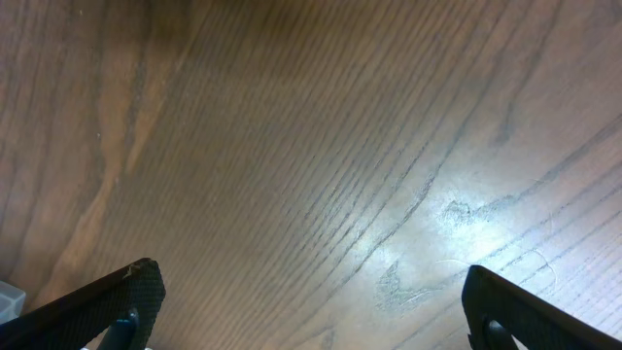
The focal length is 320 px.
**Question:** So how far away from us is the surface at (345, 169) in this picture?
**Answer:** 0.194 m

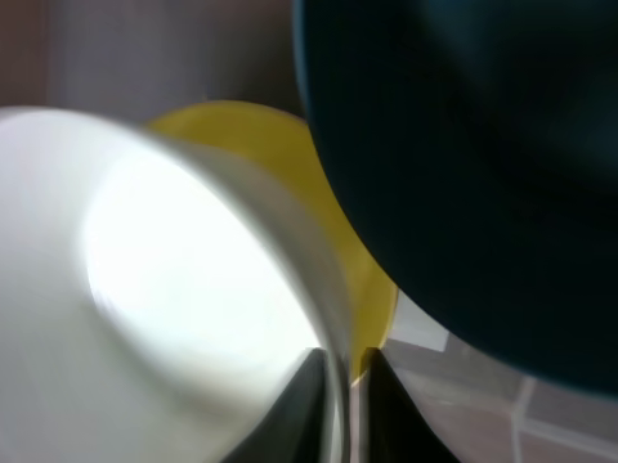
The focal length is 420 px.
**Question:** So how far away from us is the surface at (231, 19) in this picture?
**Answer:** 0.193 m

